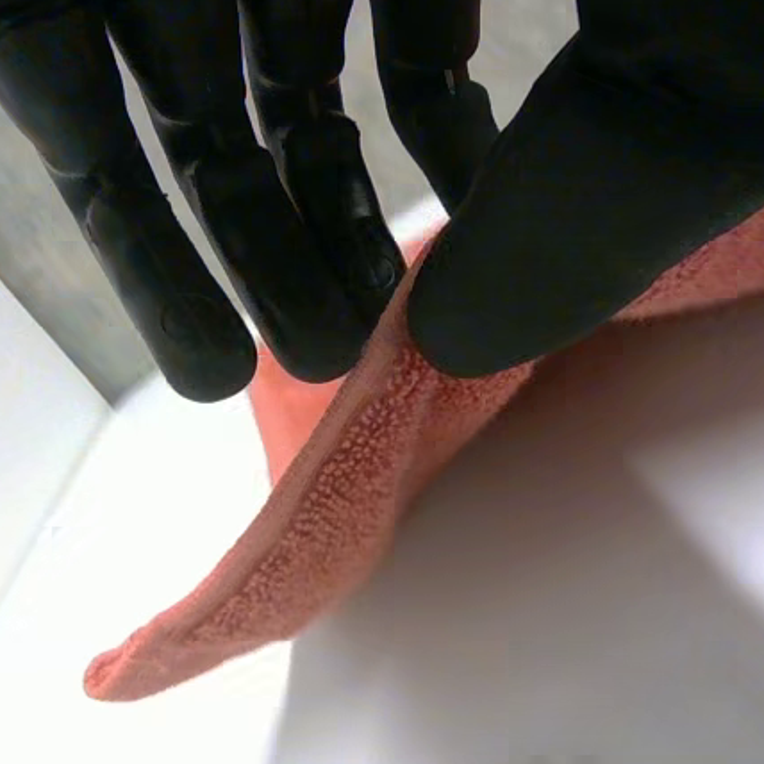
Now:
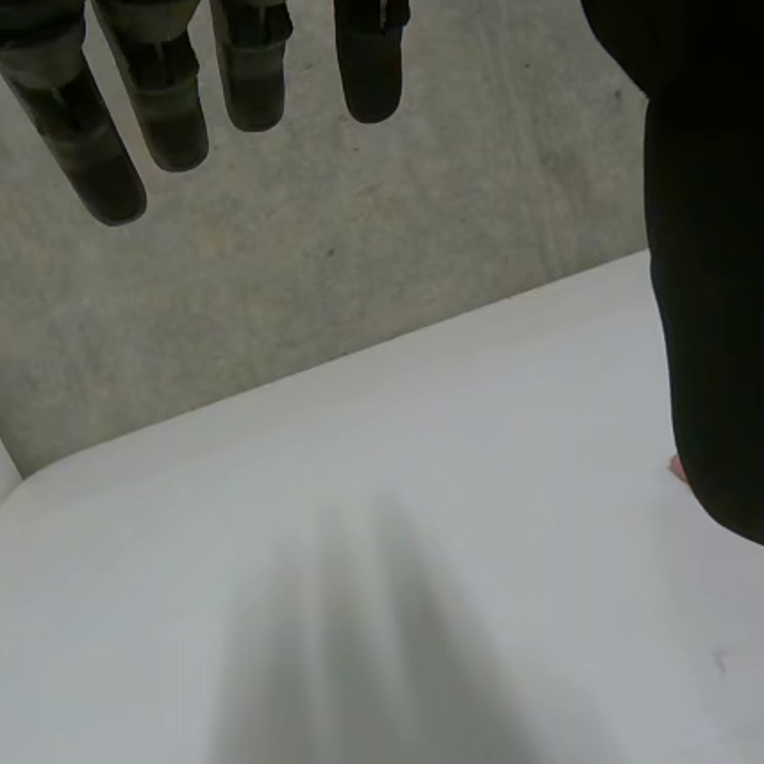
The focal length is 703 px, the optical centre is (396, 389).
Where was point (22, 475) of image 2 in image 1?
[109, 403]
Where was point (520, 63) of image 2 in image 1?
out of view
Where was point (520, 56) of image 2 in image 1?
out of view
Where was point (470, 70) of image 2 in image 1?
out of view
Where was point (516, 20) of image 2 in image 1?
out of view
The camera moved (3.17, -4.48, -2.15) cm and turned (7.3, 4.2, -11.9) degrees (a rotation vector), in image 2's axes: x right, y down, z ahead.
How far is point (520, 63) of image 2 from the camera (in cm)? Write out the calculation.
Match in image 1: out of view, so can't triangulate
Depth by eye: about 64.3 cm
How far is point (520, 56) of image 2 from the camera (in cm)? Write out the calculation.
Match in image 1: out of view, so can't triangulate
Depth by eye: about 64.1 cm
